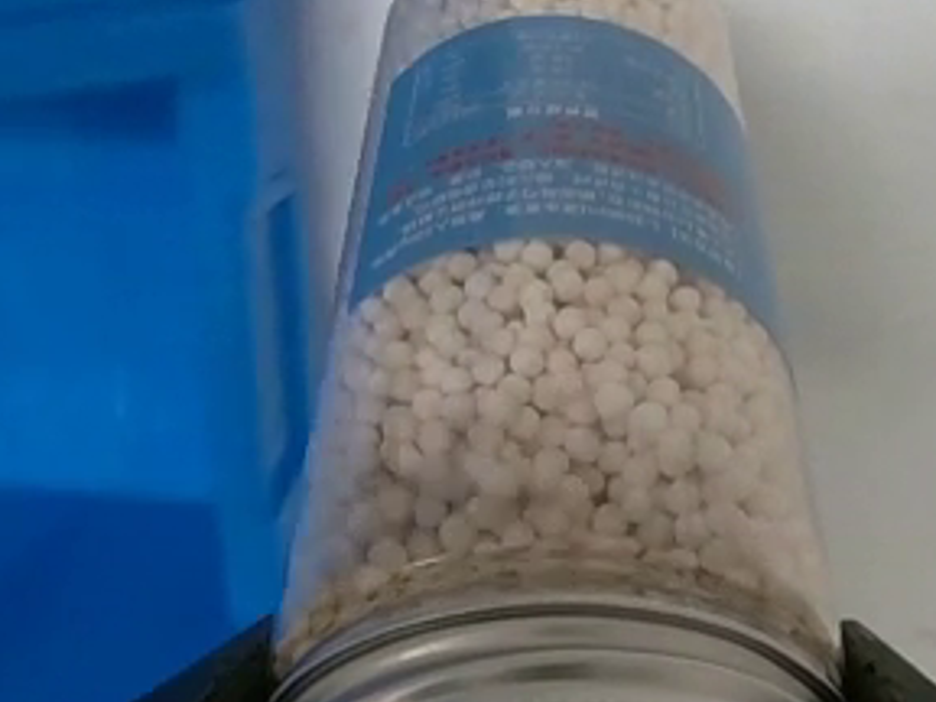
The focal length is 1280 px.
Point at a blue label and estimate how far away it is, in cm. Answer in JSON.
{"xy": [531, 128], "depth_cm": 16.1}
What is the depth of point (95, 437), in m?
0.336
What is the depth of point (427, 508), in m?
0.119
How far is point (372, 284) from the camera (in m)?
0.150
